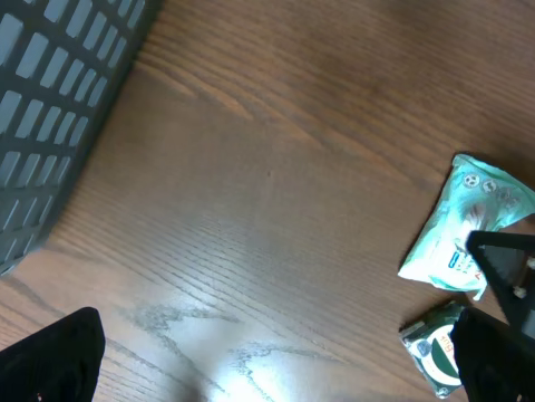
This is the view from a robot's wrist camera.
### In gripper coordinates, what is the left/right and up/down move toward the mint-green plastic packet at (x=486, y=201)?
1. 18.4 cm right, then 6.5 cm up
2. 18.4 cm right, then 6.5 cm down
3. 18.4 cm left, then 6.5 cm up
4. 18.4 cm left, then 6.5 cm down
2

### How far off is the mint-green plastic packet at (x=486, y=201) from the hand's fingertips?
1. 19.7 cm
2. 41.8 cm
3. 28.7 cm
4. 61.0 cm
3

